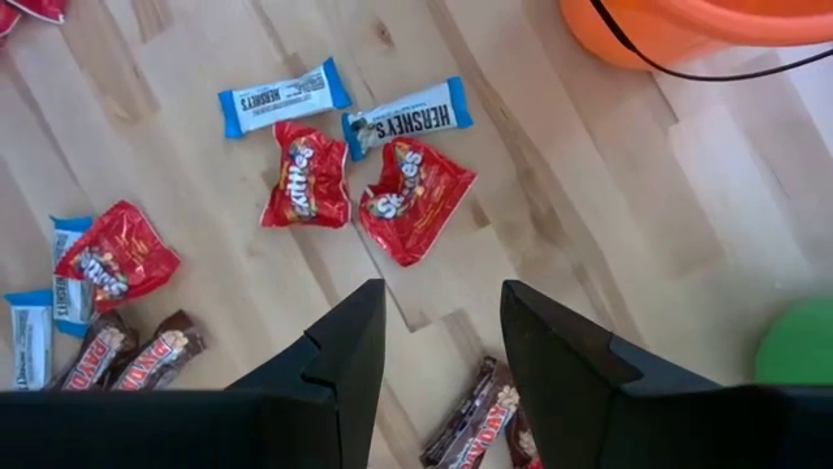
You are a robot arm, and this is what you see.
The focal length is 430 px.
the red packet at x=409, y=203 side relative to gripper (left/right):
left
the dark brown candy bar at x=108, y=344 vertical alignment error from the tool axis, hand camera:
129mm down
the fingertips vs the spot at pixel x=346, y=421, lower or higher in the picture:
higher
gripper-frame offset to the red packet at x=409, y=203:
15mm left, 28mm down, 181mm forward
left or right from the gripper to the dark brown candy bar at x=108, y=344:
left
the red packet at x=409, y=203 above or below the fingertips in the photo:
above
